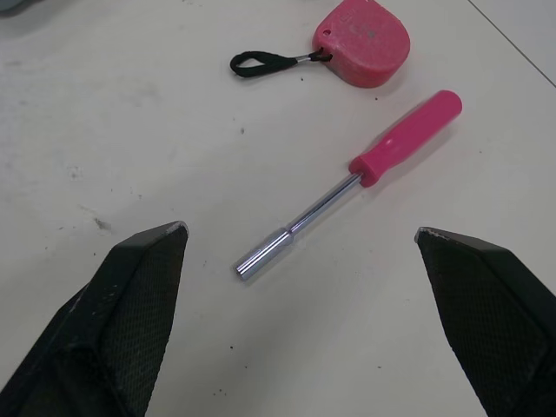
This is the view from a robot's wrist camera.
Q: How much further from the lens than the spot at (64, 216) is the nut driver at (347, 183)? (Unit: m) A rough figure will do. Reply in plain English.
A: The nut driver at (347, 183) is farther by 0.04 meters.
Q: Tell me the distance from the camera to the spot at (115, 211). (Unit: m) A rough figure will do. Reply in plain English.
A: It's roughly 0.17 meters from the lens.
Q: Checking: how far is the spot at (270, 294) from my camera right now? (Unit: m) A rough figure will do. Reply in plain English.
A: The depth is 0.17 meters.
Q: The spot at (280, 184): less than 0.25 meters from camera? True or false?
A: True
Q: 0.5 meters: is the spot at (452, 143) farther than that from the camera? True or false?
A: False
